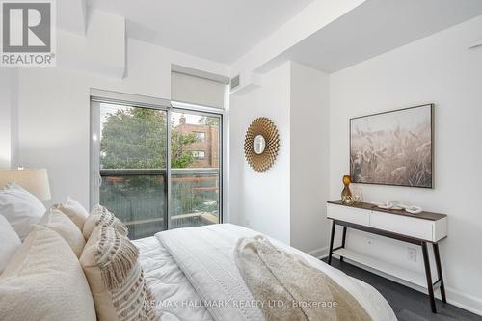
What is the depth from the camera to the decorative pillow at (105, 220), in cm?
119.9
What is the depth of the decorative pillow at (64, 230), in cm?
92.4
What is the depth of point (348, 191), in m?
2.574
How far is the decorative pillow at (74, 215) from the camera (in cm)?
119.2
